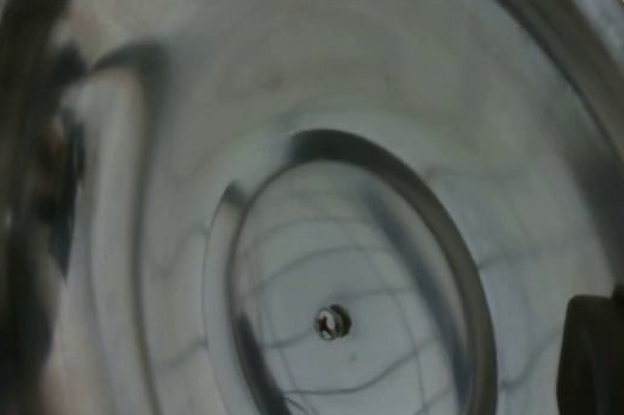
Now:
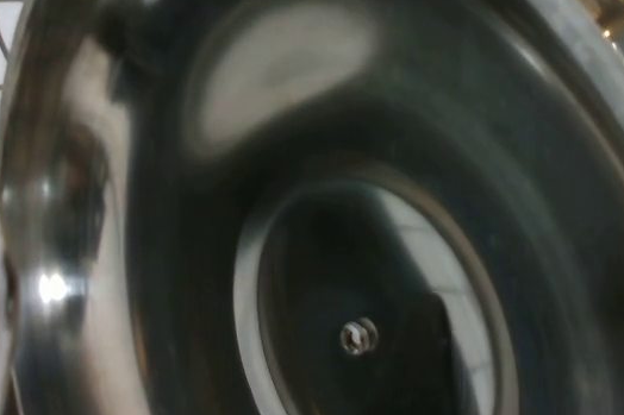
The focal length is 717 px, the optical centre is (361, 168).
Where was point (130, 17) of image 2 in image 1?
out of view
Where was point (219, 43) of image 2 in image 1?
out of view
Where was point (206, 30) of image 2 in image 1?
out of view
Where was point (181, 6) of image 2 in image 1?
out of view
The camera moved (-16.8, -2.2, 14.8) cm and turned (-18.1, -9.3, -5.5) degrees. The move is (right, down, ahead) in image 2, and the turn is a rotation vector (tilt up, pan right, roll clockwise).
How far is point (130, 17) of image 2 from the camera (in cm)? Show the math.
In image 1: out of view, so can't triangulate
Depth by eye ≈ 13.7 cm
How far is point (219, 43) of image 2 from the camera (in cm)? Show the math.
In image 1: out of view, so can't triangulate
Depth by eye ≈ 14.1 cm
